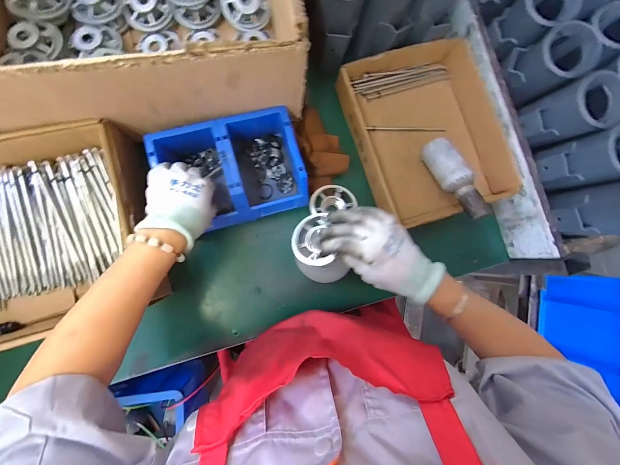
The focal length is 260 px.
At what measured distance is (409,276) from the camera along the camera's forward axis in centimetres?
30.7

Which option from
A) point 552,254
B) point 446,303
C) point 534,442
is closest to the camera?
point 534,442

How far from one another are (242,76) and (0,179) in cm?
38.6

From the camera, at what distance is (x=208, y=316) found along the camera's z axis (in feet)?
1.444

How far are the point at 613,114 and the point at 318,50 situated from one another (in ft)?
1.493

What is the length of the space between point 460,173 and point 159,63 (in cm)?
43.8

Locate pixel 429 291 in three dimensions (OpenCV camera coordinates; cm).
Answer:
(14.0, 7.0, 30.6)

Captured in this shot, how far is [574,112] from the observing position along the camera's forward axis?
0.396 m

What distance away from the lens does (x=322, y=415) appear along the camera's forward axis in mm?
230

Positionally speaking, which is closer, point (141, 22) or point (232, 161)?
point (232, 161)

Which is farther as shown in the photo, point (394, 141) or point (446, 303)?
point (394, 141)

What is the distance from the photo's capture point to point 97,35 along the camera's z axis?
414 millimetres

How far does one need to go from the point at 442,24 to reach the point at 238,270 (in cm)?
54.0

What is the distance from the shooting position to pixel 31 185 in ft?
1.266

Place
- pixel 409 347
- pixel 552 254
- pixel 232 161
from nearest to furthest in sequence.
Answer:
pixel 409 347 < pixel 232 161 < pixel 552 254

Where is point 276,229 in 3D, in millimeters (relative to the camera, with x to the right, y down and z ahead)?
(-59, -6, 460)

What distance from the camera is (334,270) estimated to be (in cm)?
40.1

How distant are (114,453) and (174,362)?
19.2 cm

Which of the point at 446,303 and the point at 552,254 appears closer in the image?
the point at 446,303

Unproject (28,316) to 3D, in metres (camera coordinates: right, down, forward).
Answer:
(-0.424, 0.126, 0.392)

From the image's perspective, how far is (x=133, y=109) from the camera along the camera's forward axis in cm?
35.0

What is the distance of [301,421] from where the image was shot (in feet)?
0.753

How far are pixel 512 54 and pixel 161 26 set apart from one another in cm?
59.7
